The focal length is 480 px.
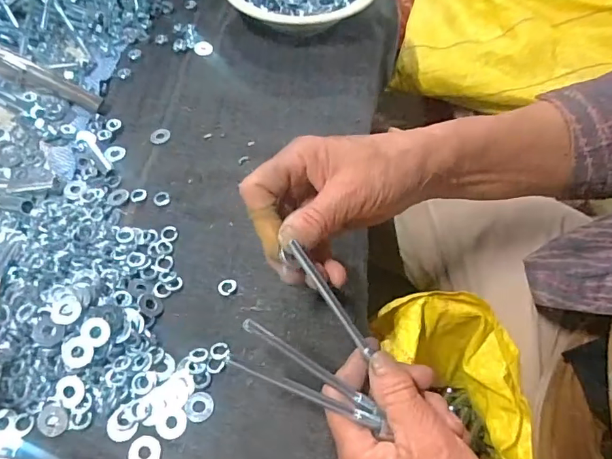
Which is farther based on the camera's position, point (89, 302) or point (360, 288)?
point (360, 288)

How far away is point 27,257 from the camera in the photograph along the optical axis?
1.062 ft

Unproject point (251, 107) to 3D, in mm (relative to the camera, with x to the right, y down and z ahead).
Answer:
(-54, -119, 464)

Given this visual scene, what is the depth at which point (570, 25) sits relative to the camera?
70.4cm

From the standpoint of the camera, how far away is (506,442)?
44.6 cm

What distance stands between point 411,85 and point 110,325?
0.571m

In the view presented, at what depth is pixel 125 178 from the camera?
402mm

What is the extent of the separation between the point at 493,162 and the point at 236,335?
8.35 inches

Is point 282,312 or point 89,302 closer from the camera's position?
point 89,302

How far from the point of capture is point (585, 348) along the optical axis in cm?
35.7

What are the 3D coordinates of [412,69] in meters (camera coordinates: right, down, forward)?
(0.153, -0.232, 0.708)

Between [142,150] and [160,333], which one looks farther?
[142,150]

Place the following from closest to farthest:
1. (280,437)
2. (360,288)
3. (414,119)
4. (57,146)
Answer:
1. (280,437)
2. (360,288)
3. (57,146)
4. (414,119)

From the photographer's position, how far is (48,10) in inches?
20.12

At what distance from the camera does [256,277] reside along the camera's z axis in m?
0.358

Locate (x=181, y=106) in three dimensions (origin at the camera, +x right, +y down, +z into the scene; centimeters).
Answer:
(-12.1, -11.9, 45.6)

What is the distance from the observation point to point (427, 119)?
2.530 feet

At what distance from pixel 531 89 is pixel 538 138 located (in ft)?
1.288

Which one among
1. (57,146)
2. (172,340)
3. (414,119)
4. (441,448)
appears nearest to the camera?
(441,448)

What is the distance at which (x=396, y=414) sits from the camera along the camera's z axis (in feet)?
0.863

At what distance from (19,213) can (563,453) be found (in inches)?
16.93

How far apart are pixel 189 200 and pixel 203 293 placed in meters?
0.087

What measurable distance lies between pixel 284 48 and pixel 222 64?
7.1cm
